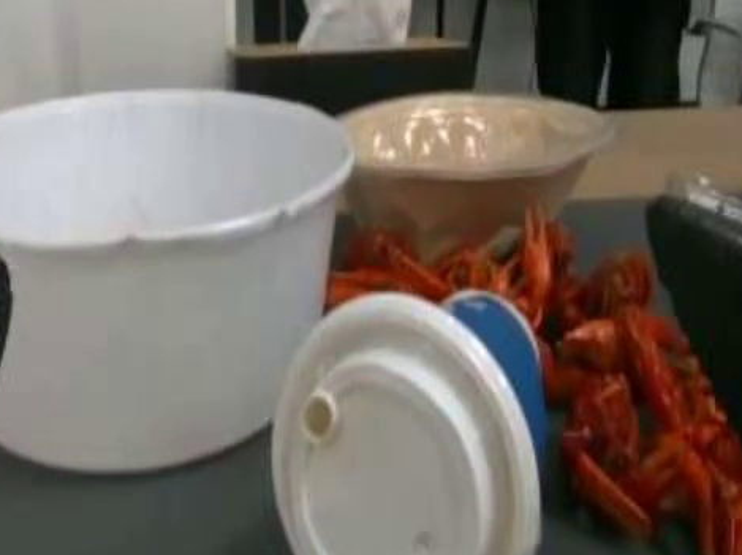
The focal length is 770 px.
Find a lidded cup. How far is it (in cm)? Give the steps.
Pixel: (420, 470)
Opposite edges: (271, 475), (540, 475)
Apparent size = 540 - 271 = 269 px
Real size ~ 8.5 cm
Depth = focal length * real size / apparent size = 770 * 8.5 / 269 = 24.3 cm
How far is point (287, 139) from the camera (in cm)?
45.4
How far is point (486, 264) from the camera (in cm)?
43.7
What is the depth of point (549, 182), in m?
0.46
